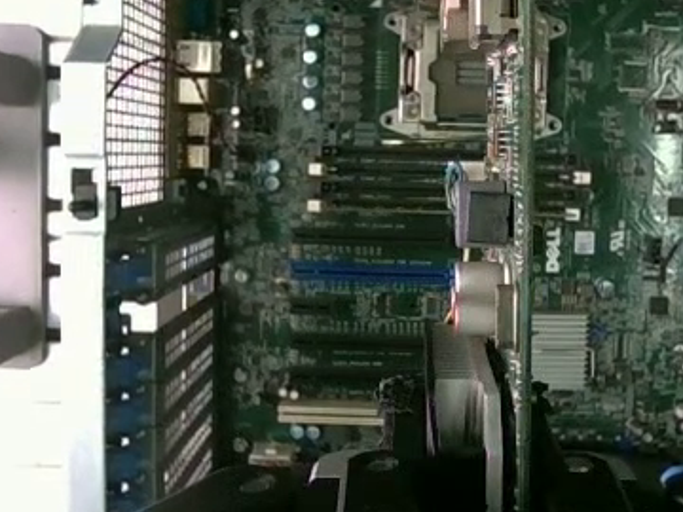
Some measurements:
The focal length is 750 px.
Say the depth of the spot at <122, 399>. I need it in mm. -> 335 millimetres
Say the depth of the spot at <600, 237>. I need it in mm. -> 420 millimetres
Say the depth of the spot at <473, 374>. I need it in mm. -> 135 millimetres
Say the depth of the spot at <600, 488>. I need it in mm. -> 105 millimetres
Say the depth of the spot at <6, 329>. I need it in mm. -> 456 millimetres
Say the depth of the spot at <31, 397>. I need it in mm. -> 490 millimetres
